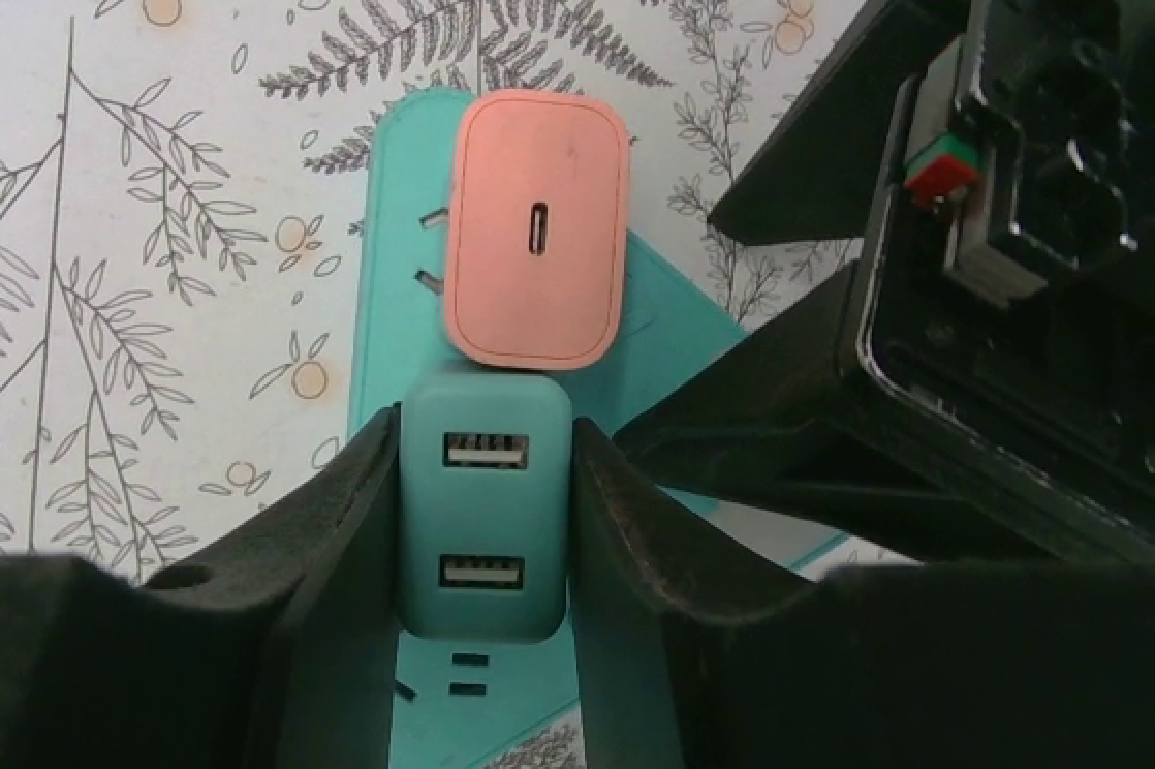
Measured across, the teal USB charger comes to 2.5 cm.
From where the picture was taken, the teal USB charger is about 11.8 cm away.
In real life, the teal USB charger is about 3.9 cm long.
